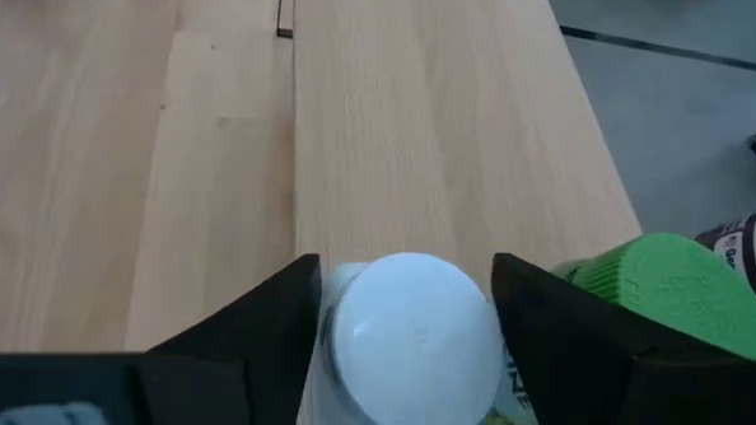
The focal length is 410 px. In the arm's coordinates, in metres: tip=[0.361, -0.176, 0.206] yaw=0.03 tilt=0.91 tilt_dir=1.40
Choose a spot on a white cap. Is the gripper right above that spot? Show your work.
White cap: at (410, 330)
Spot straight below the gripper: (404, 267)
Offset right in the picture: about -0.005 m
Offset up in the picture: about -0.019 m
Picture right, in the arm's axes = (cos(yaw), sin(yaw)) = (cos(0.03), sin(0.03)) = (1.000, 0.030)
Picture up, in the arm's axes = (-sin(yaw), cos(yaw)) = (-0.030, 1.000)
Move = offset right * picture right + offset up * picture up = -0.005 * (1.000, 0.030) + (-0.019) * (-0.030, 1.000) = (-0.004, -0.019) m
Target = tip + move = (0.361, -0.176) + (-0.004, -0.019) = (0.357, -0.195) m
Length of the move = sqrt((-0.004)^2 + (-0.019)^2) = 0.019 m
Lined up (within 0.02 m)? 0.019 < 0.02, so yes
